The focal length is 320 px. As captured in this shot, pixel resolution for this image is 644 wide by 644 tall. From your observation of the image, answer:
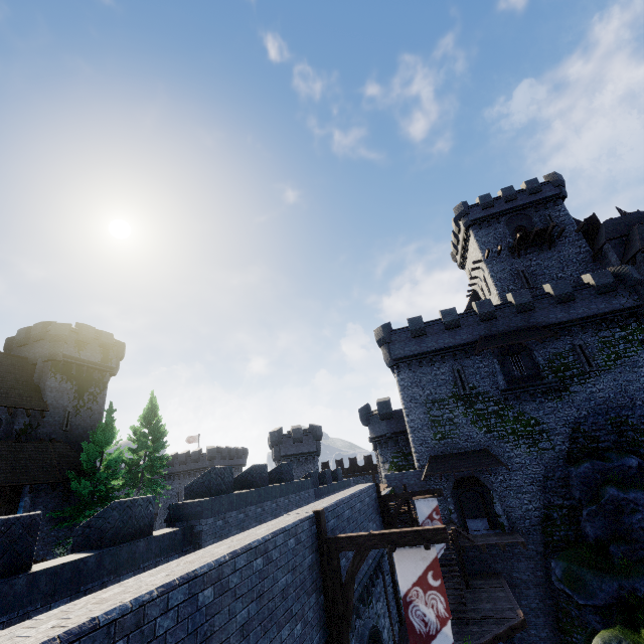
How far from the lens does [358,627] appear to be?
11.3m

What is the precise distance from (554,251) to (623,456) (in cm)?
2186

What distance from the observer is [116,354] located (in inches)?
1425

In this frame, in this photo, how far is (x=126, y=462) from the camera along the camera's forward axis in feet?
98.3

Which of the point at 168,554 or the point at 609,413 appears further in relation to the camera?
the point at 609,413

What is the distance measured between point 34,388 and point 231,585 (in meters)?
34.2

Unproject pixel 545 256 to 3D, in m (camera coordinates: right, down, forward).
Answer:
(23.94, -7.05, 34.44)

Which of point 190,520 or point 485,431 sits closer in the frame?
point 190,520

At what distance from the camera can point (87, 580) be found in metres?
6.77

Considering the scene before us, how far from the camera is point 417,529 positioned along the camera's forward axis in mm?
8000

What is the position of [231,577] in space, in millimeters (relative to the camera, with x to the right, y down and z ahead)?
(-1447, 4097, 5172)

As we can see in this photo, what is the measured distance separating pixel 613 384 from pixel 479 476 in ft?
39.7

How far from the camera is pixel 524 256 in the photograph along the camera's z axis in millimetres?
35156

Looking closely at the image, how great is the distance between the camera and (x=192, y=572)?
4504 millimetres

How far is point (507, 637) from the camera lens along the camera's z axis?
50.2 feet

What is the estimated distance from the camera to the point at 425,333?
96.1 ft

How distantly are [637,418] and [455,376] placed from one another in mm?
12014

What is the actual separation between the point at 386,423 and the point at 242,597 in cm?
2884

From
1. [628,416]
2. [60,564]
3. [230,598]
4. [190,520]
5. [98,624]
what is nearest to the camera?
[98,624]

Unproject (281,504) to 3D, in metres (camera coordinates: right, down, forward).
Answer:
(-1.85, 8.30, 14.63)

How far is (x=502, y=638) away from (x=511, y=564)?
8.67m

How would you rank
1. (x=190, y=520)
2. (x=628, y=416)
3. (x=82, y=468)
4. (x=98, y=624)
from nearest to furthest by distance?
(x=98, y=624) < (x=190, y=520) < (x=628, y=416) < (x=82, y=468)
